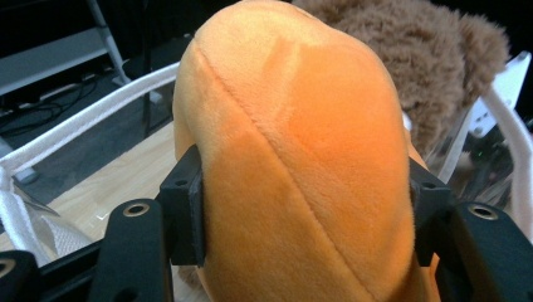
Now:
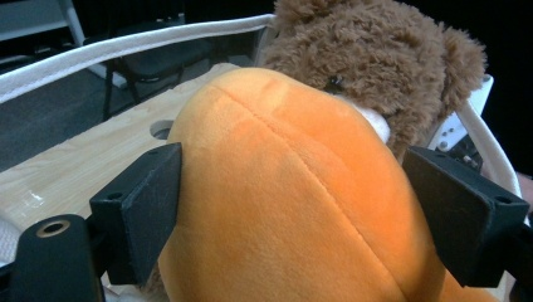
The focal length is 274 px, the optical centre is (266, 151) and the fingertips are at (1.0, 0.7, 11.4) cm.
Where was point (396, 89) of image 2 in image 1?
[413, 84]
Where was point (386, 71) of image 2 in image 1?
[401, 67]
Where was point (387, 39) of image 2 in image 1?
[399, 37]
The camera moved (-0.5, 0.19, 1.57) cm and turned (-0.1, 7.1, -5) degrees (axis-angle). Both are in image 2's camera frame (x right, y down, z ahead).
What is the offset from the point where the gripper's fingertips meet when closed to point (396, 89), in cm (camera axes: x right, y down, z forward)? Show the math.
Match in image 1: (413, 84)
Lens distortion: small
With the camera's turn undone = (413, 84) rotated by (0.1, -7.1, 5) degrees = (377, 98)
Parallax in x = 377 - 396 = -19 px
Pixels from centre = 377 - 266 = 111 px
Depth = (focal length × move right - pixels from centre × move ahead) / parallax = (274 × (-0.5) - 111 × 1.57) / (-19) = (-137 - 174.27) / (-19) = -311.27 / (-19) = 16.4 cm
Right of the camera = (x - centre x) × depth / focal length = (396 - 266) × 16.4 / 274 = 7.8 cm
Down from the camera = (y - centre y) × depth / focal length = (89 - 151) × 16.4 / 274 = -3.7 cm
Offset = (right, down, depth) - fingertips = (7.8, -3.7, 16.4) - (1.0, 0.7, 11.4) = (6.8, -4.4, 5.0) cm
Would the fingertips close on that exact spot? no
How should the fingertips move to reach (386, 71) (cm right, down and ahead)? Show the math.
Match in image 1: (401, 67)
Lens distortion: small
With the camera's turn undone = (401, 67) rotated by (0.1, -7.1, 5) degrees = (367, 81)
Parallax in x = 367 - 386 = -19 px
Pixels from centre = 367 - 266 = 101 px
Depth = (focal length × move right - pixels from centre × move ahead) / parallax = (274 × (-0.5) - 101 × 1.57) / (-19) = (-137 - 158.57) / (-19) = -295.57 / (-19) = 15.6 cm
Right of the camera = (x - centre x) × depth / focal length = (386 - 266) × 15.6 / 274 = 6.8 cm
Down from the camera = (y - centre y) × depth / focal length = (71 - 151) × 15.6 / 274 = -4.6 cm
Offset = (right, down, depth) - fingertips = (6.8, -4.6, 15.6) - (1.0, 0.7, 11.4) = (5.8, -5.3, 4.2) cm
Would the fingertips close on that exact spot? no
